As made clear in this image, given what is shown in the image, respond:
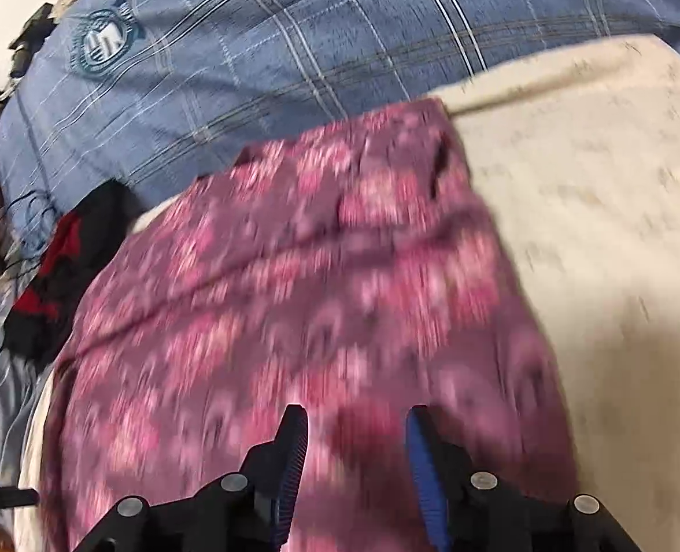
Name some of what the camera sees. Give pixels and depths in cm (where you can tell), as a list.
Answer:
- blue checked bedsheet (316,41): 30.5 cm
- cream cloth (662,273)

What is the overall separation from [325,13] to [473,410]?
0.36m

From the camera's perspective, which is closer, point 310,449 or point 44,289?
point 310,449

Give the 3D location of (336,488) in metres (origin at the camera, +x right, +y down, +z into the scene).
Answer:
(-0.002, 0.077, 0.113)

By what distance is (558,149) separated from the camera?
180mm

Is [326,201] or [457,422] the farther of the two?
[326,201]

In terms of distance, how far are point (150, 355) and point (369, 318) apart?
6.42 inches

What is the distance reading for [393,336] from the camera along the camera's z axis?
5.66 inches

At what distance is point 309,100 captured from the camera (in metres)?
0.34

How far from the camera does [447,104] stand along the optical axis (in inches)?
11.25

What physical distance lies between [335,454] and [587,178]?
186 millimetres

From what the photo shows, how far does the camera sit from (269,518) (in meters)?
0.06

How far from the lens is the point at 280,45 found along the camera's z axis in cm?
31.3

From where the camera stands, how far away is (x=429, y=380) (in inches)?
4.91

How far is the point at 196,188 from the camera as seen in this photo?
0.34m

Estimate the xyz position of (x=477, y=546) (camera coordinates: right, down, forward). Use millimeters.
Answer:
(29, 55, 54)

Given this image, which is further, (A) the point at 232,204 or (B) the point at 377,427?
(A) the point at 232,204

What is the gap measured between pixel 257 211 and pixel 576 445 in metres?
0.24
